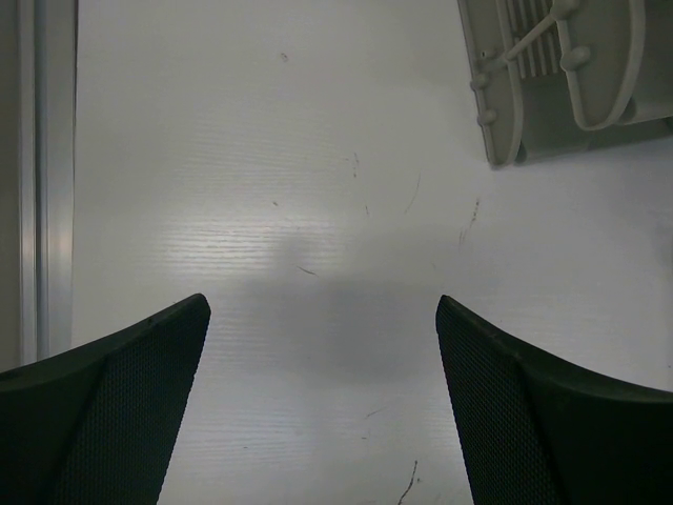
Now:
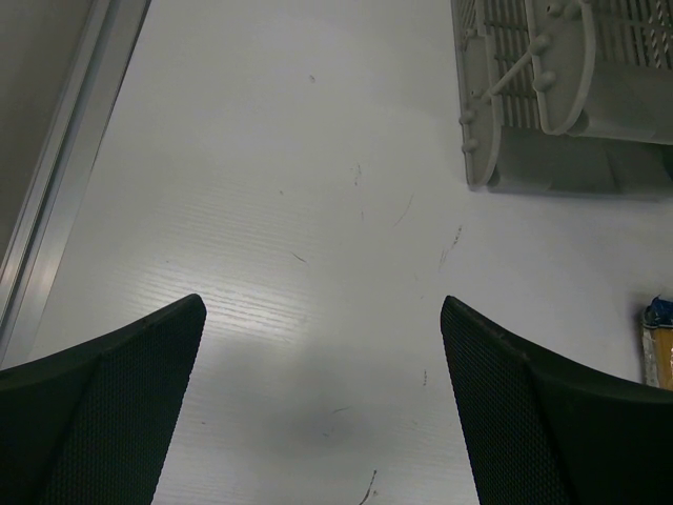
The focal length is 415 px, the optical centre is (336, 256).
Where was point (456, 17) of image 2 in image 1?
out of view
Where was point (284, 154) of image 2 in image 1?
[270, 157]
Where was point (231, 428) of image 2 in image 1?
[273, 447]
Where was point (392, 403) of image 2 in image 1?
[425, 397]
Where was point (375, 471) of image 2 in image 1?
[416, 462]
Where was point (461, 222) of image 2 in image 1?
[478, 194]
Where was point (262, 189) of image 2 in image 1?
[254, 204]
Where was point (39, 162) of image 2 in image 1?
[19, 219]
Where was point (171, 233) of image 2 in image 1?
[171, 271]
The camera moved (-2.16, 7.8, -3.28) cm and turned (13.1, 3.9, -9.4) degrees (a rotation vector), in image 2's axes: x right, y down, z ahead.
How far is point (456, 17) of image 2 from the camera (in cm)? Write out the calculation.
In image 1: out of view, so can't triangulate
Estimated depth ≈ 42.2 cm
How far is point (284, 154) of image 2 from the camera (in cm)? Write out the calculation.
In image 1: (270, 157)
Lens distortion: small
Without the rotation = (270, 157) rotated by (-13.1, -3.9, 9.4) degrees = (252, 241)
Shift in y = 241 - 154 = 87 px
Pixels from centre = 241 - 256 = -15 px
Depth = (focal length * move down - pixels from centre * move ahead) / shift = (415 * 7.8 - (-15) * (-3.28)) / 87 = (3237 - 49.2) / 87 = 3187.8 / 87 = 36.6 cm
